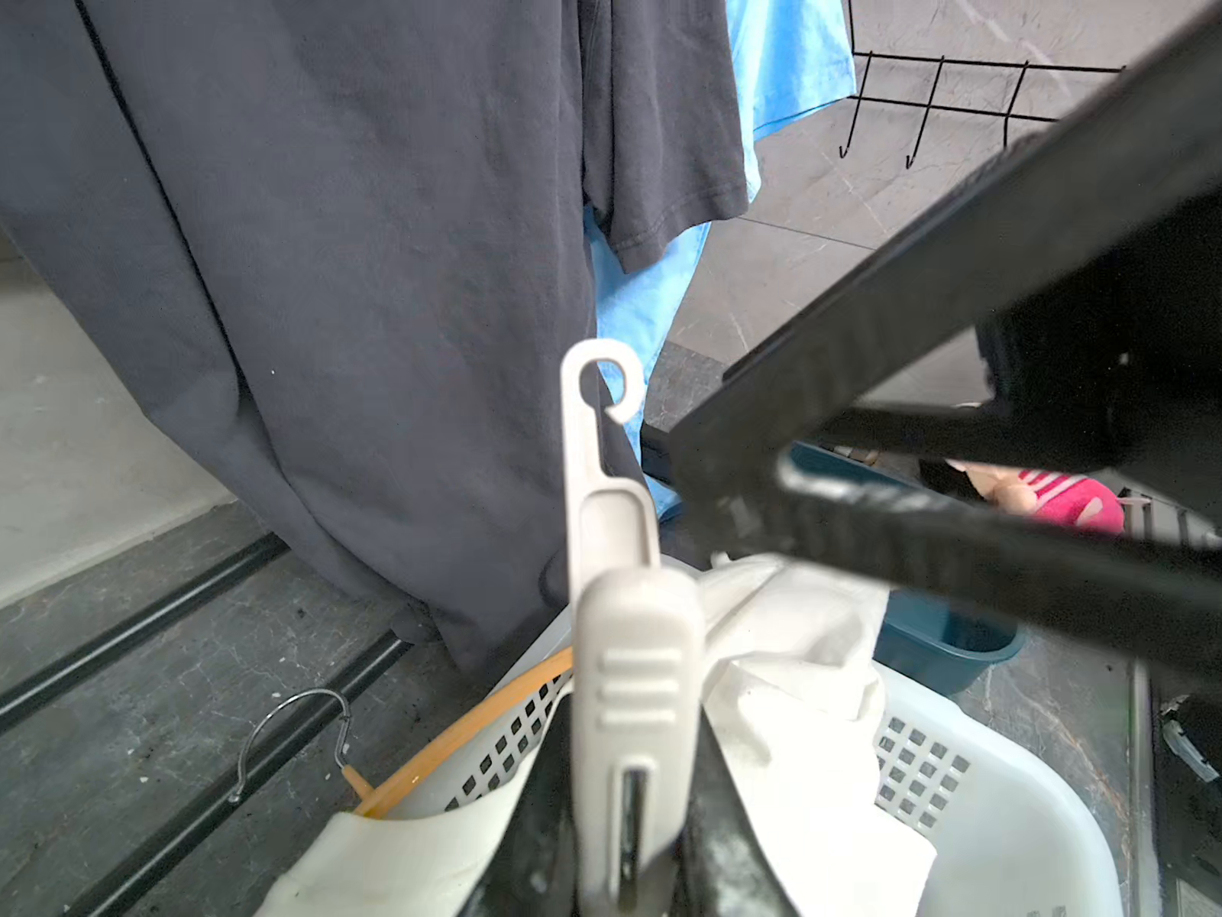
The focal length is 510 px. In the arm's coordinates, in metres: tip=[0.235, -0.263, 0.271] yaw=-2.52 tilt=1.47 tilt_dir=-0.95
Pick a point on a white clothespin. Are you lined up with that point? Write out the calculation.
White clothespin: at (635, 864)
Spot straight below the gripper: (631, 728)
Offset right in the picture ≈ 0.001 m
Offset up in the picture ≈ -0.025 m
Picture right, in the arm's axes = (cos(yaw), sin(yaw)) = (cos(-2.52), sin(-2.52)) = (-0.813, -0.582)
Picture up, in the arm's axes = (-sin(yaw), cos(yaw)) = (0.582, -0.813)
Move = offset right × picture right + offset up × picture up = 0.001 × (-0.813, -0.582) + (-0.025) × (0.582, -0.813) = (-0.015, 0.020) m
Target = tip + move = (0.235, -0.263) + (-0.015, 0.020) = (0.220, -0.243) m
Distance to move = √((-0.015)² + 0.020²) = 0.025 m
Lined up (within 0.02 m)? 0.025 ≥ 0.02, so no
